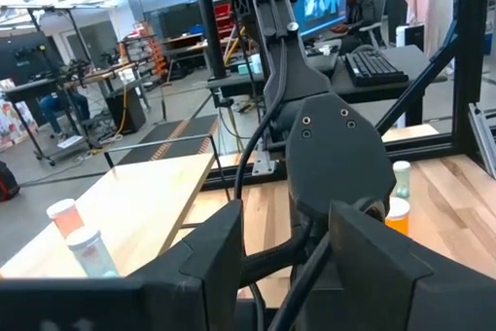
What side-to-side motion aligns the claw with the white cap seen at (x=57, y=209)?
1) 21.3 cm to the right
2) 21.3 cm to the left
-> 2)
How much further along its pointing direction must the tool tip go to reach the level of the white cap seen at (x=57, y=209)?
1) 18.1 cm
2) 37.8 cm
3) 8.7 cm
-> 1)
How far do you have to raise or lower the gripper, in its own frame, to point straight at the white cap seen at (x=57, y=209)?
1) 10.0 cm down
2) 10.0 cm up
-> 1)
